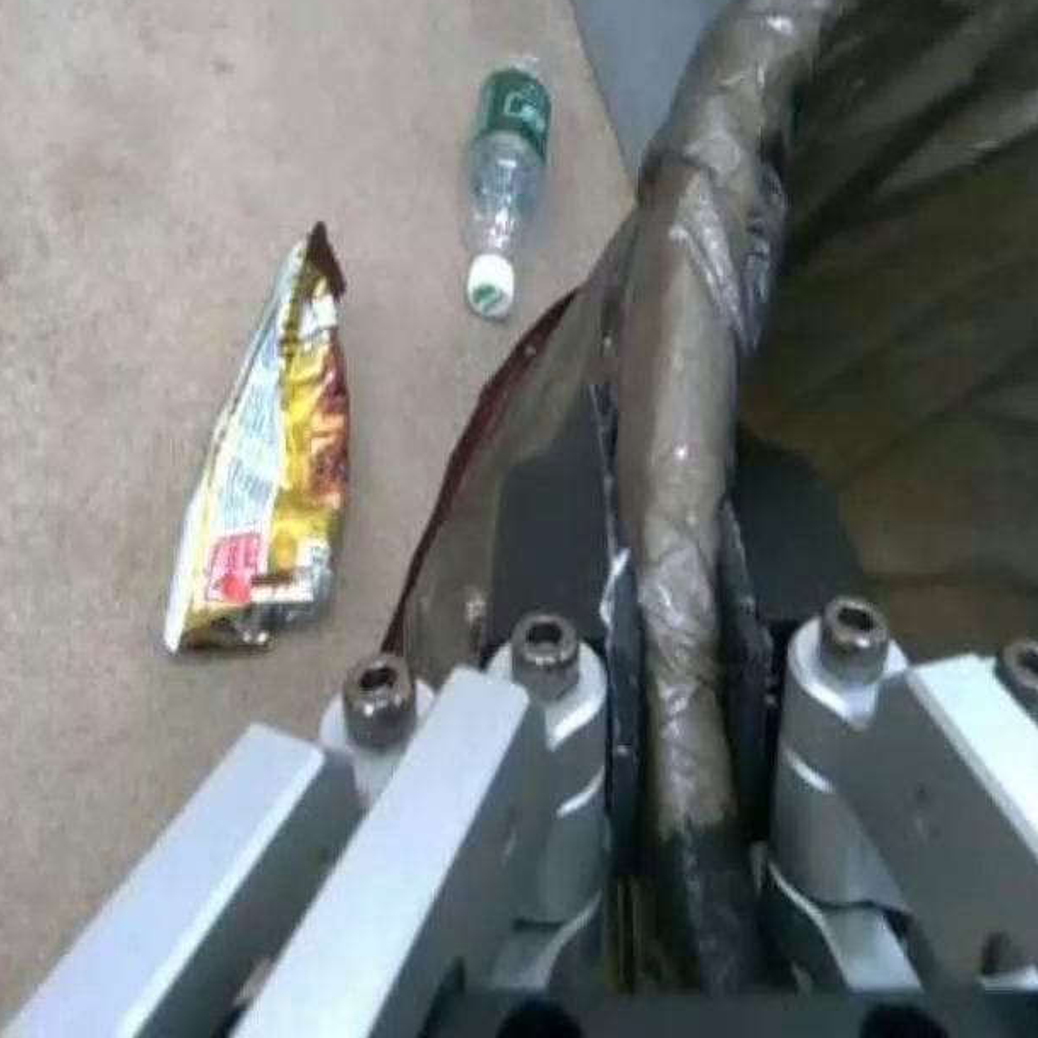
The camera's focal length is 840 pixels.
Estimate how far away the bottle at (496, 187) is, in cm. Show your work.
Physical size ≈ 5.3 cm
Edge pixels: (466, 181), (538, 196)
Size in the image = √((538 - 466)² + (196 - 181)²) = 74 px
Distance = focal length · physical size / size in the image = 840 · 5.3 / 74 = 60.2 cm
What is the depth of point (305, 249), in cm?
45.9
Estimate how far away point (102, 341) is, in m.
0.43
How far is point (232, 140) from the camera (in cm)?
53.0
